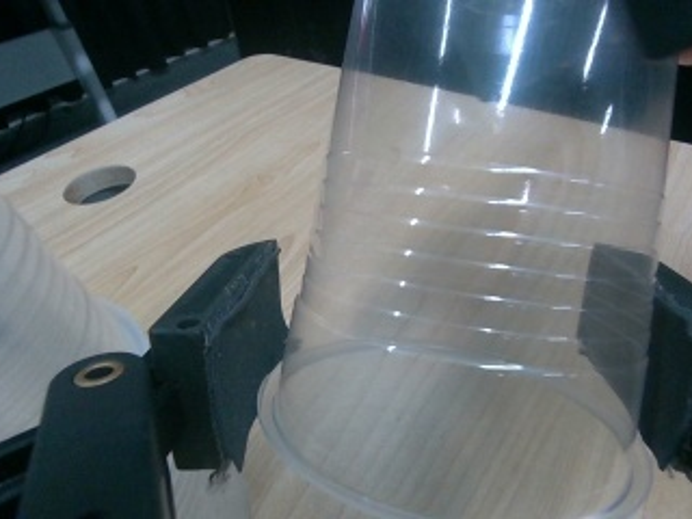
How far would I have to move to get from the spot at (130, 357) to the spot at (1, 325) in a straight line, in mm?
around 27 mm
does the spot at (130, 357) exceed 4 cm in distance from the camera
yes
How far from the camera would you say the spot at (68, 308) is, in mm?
around 98 mm
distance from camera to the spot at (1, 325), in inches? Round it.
around 3 in
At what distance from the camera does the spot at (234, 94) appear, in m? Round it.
around 0.46 m
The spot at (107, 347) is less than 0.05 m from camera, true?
no
